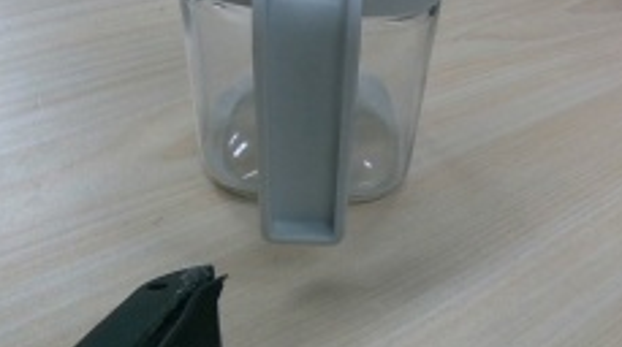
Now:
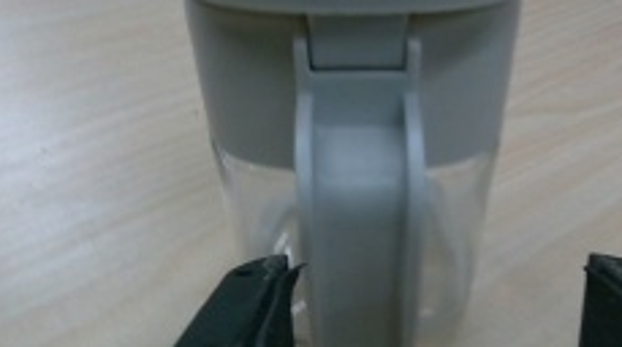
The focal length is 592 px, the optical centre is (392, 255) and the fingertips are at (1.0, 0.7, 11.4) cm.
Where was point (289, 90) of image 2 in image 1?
out of view
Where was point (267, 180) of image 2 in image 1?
[231, 23]
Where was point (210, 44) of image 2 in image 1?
out of view
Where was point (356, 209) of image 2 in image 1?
[303, 20]
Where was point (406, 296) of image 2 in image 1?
[343, 119]
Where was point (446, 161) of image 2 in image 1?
[386, 13]
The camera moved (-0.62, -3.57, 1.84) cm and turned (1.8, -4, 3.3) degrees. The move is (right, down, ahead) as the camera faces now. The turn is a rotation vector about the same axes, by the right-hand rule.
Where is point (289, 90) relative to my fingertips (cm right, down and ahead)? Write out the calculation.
Match in image 1: out of view, so can't triangulate
Estimated depth ≈ 12.0 cm
Right of the camera = (x − centre x) × depth ÷ focal length = (289 − 392) × 12.0 ÷ 592 = -2.1 cm
Down from the camera = (y − centre y) × depth ÷ focal length = (90 − 255) × 12.0 ÷ 592 = -3.3 cm
Offset = (right, down, depth) − fingertips = (-2.1, -3.3, 12.0) − (1.0, 0.7, 11.4) = (-3.1, -4.0, 0.6) cm
Would the fingertips close on that exact spot? no
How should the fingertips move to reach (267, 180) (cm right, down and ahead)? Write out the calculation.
Match in image 1: (231, 23)
Lens distortion: small
Without the rotation = (231, 23) rotated by (-1.8, 4, -3.3) degrees = (264, 56)
Disparity in y = 56 − 180 = -124 px
Pixels from centre = 56 − 255 = -199 px
Depth = (focal length × move down − pixels from centre × move ahead) ÷ disparity = (592 × (-3.57) − (-199) × 1.84) ÷ (-124) = (-2113.44 − (-366.16)) ÷ (-124) = -1747.28 ÷ (-124) = 14.1 cm
Right of the camera = (x − centre x) × depth ÷ focal length = (267 − 392) × 14.1 ÷ 592 = -3.0 cm
Down from the camera = (y − centre y) × depth ÷ focal length = (180 − 255) × 14.1 ÷ 592 = -1.8 cm
Offset = (right, down, depth) − fingertips = (-3.0, -1.8, 14.1) − (1.0, 0.7, 11.4) = (-4.0, -2.5, 2.7) cm
Would the fingertips close on that exact spot? no
